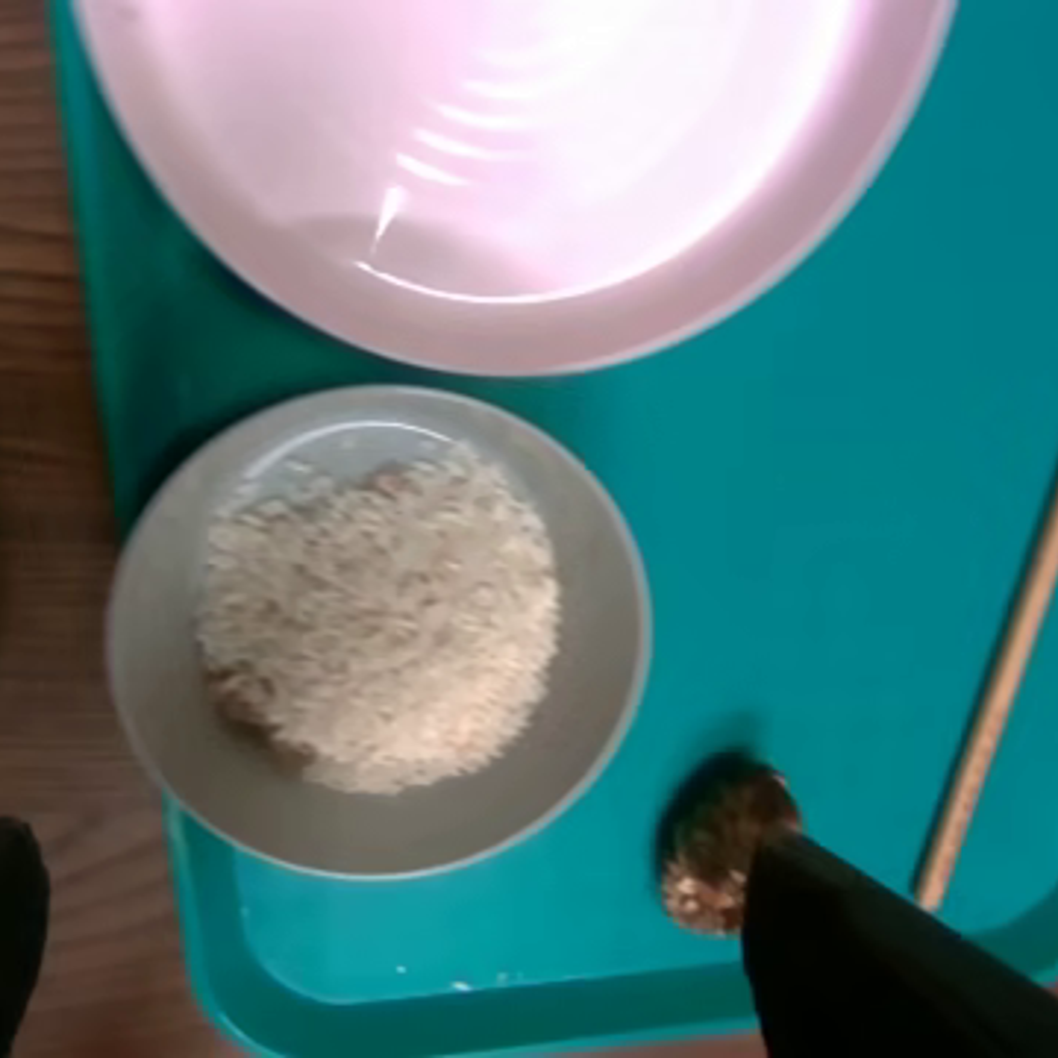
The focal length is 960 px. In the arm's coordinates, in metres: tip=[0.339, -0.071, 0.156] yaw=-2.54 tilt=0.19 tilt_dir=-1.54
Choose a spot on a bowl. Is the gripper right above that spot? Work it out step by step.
Bowl: pixel (348, 430)
Where the gripper would land: (334, 488)
Error right in the picture ≈ 0.004 m
Error up in the picture ≈ 0.014 m
Picture right, in the arm's axes = (cos(yaw), sin(yaw)) = (cos(-2.54), sin(-2.54)) = (-0.824, -0.566)
Picture up, in the arm's axes = (-sin(yaw), cos(yaw)) = (0.566, -0.824)
Move = error right × picture right + error up × picture up = 0.004 × (-0.824, -0.566) + 0.014 × (0.566, -0.824) = (0.005, -0.014) m
Goal = tip + move = (0.339, -0.071) + (0.005, -0.014) = (0.344, -0.085) m
Length of the move = √(0.005² + (-0.014)²) = 0.015 m
Lined up (within 0.02 m)? 0.015 < 0.02, so yes
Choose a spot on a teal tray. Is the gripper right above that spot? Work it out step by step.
Teal tray: pixel (824, 451)
Where the gripper would land: (334, 488)
Error right in the picture ≈ 0.133 m
Error up in the picture ≈ 0.006 m
Picture right, in the arm's axes = (cos(yaw), sin(yaw)) = (cos(-2.54), sin(-2.54)) = (-0.824, -0.566)
Picture up, in the arm's axes = (-sin(yaw), cos(yaw)) = (0.566, -0.824)
Move = error right × picture right + error up × picture up = 0.133 × (-0.824, -0.566) + 0.006 × (0.566, -0.824) = (-0.106, -0.080) m
Goal = tip + move = (0.339, -0.071) + (-0.106, -0.080) = (0.233, -0.151) m
Length of the move = √((-0.106)² + (-0.080)²) = 0.133 m
Lined up (within 0.02 m)? 0.133 ≥ 0.02, so no
